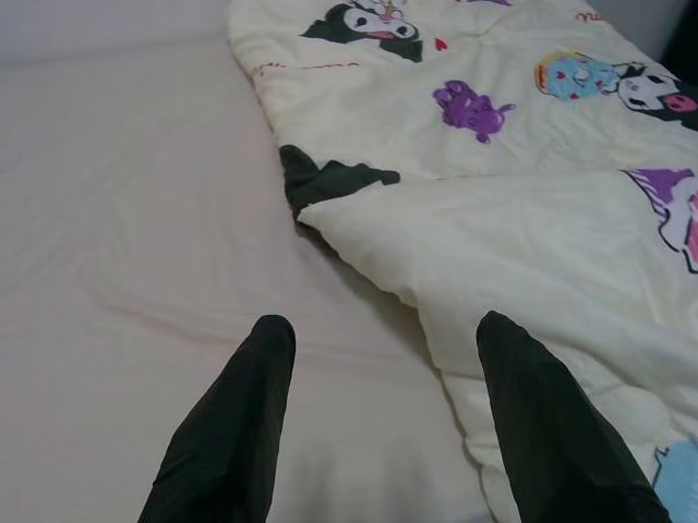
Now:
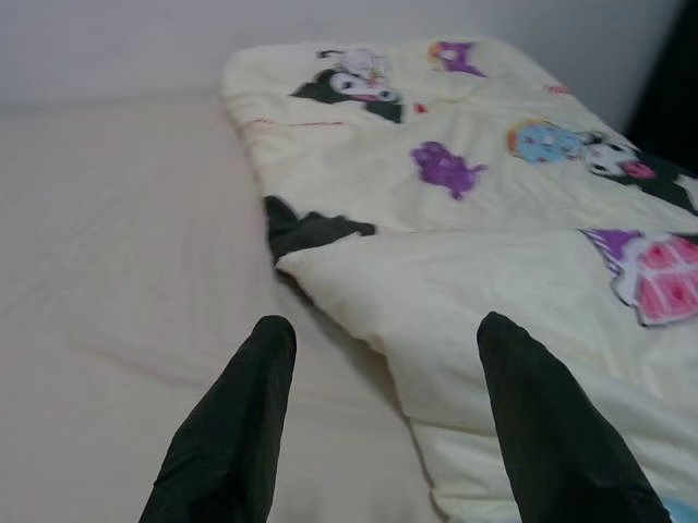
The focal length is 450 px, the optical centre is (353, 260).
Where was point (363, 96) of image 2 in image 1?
[379, 33]
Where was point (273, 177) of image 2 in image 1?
[287, 125]
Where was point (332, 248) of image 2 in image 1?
[355, 199]
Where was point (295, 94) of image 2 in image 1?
[306, 34]
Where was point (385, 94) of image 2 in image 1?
[403, 30]
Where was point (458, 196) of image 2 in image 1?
[485, 139]
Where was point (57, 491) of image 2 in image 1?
[97, 445]
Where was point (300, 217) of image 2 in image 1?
[319, 167]
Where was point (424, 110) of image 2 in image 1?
[445, 46]
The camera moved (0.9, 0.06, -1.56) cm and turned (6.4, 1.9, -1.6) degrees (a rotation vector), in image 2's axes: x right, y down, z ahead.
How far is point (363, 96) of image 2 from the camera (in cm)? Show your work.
Match in image 1: (379, 33)
Lens distortion: small
With the camera's turn undone = (379, 33) rotated by (-6.4, -1.9, 1.6) degrees = (368, 94)
Disparity in x = 368 − 363 = 5 px, too small to triangulate
Depth by eye ≈ 75.8 cm
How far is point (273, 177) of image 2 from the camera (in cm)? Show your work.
Match in image 1: (287, 125)
Lens distortion: small
With the camera's turn undone = (287, 125) rotated by (-6.4, -1.9, 1.6) degrees = (277, 176)
Disparity in x = 277 − 273 = 4 px, too small to triangulate
Depth by eye ≈ 56.1 cm
